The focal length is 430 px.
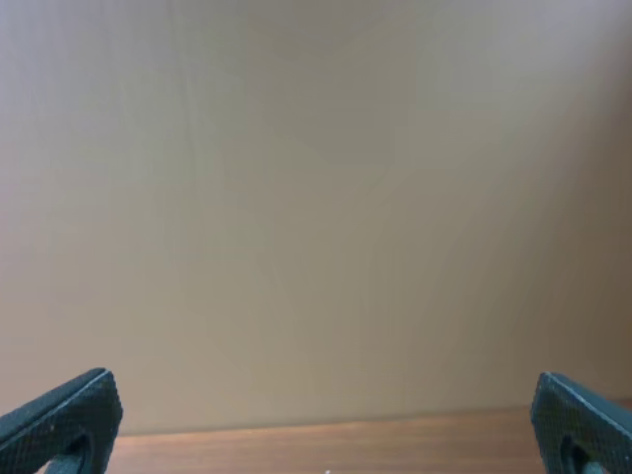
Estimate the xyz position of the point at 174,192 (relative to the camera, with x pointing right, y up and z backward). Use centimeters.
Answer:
(-19.6, 6.1, -59.7)

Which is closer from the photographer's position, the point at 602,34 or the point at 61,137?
the point at 602,34

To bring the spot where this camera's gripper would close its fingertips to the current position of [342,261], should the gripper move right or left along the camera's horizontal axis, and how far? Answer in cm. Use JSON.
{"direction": "right", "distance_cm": 3.6}

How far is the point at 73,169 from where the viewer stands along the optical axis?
603 millimetres

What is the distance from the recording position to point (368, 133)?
0.553 metres

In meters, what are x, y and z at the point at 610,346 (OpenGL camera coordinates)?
(0.415, -0.155, -0.586)

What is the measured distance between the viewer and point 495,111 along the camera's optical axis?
1.747ft

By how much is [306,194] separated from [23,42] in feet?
1.390

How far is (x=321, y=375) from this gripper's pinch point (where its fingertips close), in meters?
0.568

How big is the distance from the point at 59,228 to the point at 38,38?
256 mm

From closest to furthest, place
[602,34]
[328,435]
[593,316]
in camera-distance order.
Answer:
1. [602,34]
2. [593,316]
3. [328,435]

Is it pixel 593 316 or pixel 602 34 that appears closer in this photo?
pixel 602 34

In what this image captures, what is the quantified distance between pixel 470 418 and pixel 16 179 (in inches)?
29.42

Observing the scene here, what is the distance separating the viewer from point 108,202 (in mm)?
609

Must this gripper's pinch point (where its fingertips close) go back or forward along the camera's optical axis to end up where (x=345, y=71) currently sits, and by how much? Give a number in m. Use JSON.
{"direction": "forward", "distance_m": 0.443}

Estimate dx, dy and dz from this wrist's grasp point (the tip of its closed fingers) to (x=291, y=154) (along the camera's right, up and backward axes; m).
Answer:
(-0.034, 0.144, -0.474)

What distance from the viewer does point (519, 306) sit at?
1.921 ft

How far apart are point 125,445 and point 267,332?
309 mm

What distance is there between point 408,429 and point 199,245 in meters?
0.409

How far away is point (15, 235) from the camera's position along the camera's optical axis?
63.5 centimetres

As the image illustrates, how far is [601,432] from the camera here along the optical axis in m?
0.071

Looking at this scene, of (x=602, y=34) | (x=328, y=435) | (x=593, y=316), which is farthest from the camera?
(x=328, y=435)

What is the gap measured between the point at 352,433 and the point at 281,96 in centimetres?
49.3

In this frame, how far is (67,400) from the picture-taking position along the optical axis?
0.257 ft

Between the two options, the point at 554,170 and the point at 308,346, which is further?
the point at 308,346

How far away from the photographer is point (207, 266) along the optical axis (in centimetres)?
61.7

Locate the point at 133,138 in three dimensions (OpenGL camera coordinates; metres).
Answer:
(-0.247, 0.133, -0.584)
